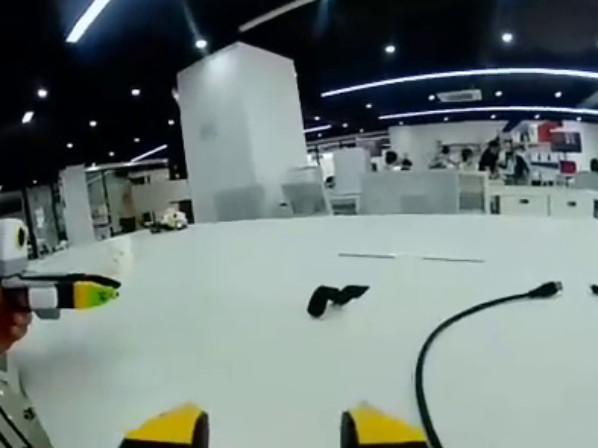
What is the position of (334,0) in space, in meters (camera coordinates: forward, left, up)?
(2.703, -0.420, 2.328)

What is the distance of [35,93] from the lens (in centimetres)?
266.5

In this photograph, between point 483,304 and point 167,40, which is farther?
point 167,40

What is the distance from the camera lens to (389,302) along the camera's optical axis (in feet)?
1.207

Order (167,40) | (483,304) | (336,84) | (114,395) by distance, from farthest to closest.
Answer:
(336,84) > (167,40) > (483,304) > (114,395)

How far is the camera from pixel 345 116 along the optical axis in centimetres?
578.2

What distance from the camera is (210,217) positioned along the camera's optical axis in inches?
131.94

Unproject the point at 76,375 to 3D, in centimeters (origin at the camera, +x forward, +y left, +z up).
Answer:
(23.9, 22.6, -15.1)

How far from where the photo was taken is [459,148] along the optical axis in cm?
554.4

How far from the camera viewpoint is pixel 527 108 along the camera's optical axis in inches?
195.86

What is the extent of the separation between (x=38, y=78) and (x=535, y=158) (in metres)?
7.481

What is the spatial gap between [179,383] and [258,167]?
2906 mm

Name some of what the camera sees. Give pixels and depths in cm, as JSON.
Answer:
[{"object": "small black Velcro strap", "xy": [336, 301], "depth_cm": 37.8}, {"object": "white desk", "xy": [283, 357], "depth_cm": 27.2}]

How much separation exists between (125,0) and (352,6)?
225.1 cm

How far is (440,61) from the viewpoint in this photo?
4.171 m

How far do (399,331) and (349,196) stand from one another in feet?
8.051

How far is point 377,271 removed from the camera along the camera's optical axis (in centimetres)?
49.9

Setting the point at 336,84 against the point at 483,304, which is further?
the point at 336,84
